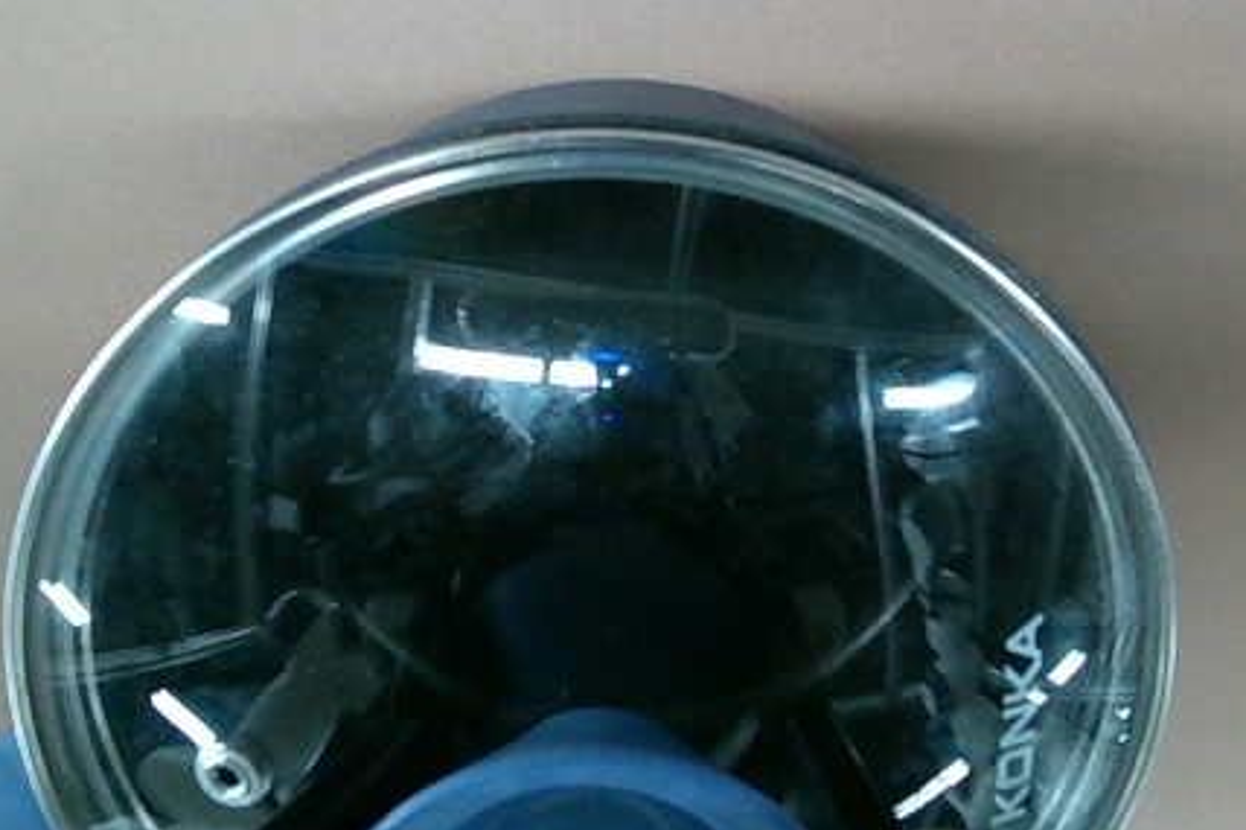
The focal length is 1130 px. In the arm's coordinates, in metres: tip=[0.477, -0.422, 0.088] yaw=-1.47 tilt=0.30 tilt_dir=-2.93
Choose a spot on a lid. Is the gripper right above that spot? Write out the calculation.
Lid: pixel (615, 496)
Going straight down, the gripper lands at: (607, 762)
Gap right in the image ≈ 0.002 m
Gap up in the image ≈ 0.024 m
Image right, in the arm's axes = (cos(yaw), sin(yaw)) = (cos(-1.47), sin(-1.47)) = (0.101, -0.995)
Image up, in the arm's axes = (-sin(yaw), cos(yaw)) = (0.995, 0.101)
Move = gap right * image right + gap up * image up = 0.002 * (0.101, -0.995) + 0.024 * (0.995, 0.101) = (0.024, 0.000) m
Target = tip + move = (0.477, -0.422) + (0.024, 0.000) = (0.501, -0.422) m
Length of the move = sqrt(0.024^2 + 0.000^2) = 0.024 m
Lined up (within 0.02 m)? 0.024 >= 0.02, so no
